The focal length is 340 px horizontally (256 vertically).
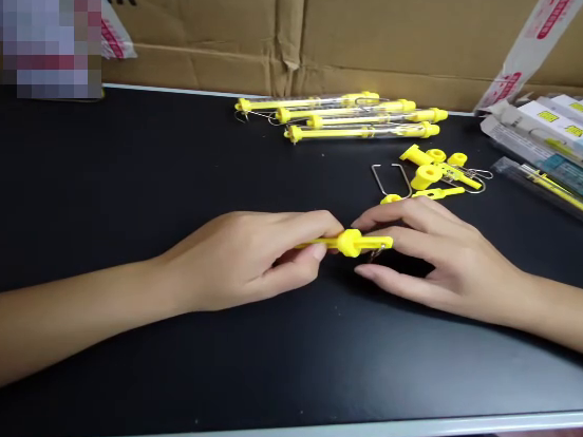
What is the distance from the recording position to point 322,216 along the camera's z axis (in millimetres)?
208

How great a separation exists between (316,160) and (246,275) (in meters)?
0.18

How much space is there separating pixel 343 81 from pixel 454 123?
0.16m

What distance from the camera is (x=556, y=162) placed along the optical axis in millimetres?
328

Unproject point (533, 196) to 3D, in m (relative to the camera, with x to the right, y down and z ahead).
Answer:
(0.240, -0.028, 0.317)

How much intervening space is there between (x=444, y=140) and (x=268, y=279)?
0.32m

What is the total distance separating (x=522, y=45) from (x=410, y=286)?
35.0 cm

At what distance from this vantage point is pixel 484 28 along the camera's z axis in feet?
0.97

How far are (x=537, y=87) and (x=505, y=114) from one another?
8.3cm

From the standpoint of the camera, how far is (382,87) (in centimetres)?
37.8

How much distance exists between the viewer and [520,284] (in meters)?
0.22

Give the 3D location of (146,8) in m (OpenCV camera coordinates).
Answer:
(-0.134, -0.256, 0.300)

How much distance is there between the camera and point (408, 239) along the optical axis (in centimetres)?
21.6

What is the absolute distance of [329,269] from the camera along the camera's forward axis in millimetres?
252

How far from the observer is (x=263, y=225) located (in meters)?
0.21

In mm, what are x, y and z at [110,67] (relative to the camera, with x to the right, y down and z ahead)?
(-198, -219, 373)

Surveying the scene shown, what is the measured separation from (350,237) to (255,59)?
11.29 inches

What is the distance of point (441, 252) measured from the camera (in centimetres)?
20.8
